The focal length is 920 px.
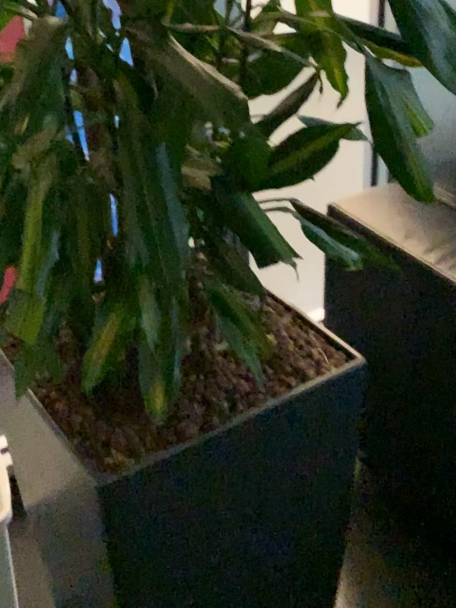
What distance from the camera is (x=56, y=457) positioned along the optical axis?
120 cm

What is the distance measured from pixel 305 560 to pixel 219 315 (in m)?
0.53

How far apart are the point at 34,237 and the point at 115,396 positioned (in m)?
0.37

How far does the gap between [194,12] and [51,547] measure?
83 cm

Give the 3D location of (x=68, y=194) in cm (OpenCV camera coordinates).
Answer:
(-16, -11, 91)

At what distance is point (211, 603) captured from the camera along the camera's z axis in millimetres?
1331

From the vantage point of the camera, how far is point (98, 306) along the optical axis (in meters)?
1.07

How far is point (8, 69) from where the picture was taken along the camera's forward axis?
782 millimetres

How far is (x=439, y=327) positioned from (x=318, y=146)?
66 cm

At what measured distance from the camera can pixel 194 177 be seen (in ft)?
3.19

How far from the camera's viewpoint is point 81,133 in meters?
1.01

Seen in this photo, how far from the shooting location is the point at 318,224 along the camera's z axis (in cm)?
103

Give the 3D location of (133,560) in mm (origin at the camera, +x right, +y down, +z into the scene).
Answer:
(-115, 308, 1154)

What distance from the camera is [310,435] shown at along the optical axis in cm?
124

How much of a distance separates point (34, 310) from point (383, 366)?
1.05 metres

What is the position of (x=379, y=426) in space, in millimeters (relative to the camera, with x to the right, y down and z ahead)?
(303, 245, 1914)

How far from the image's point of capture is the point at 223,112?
29.7 inches
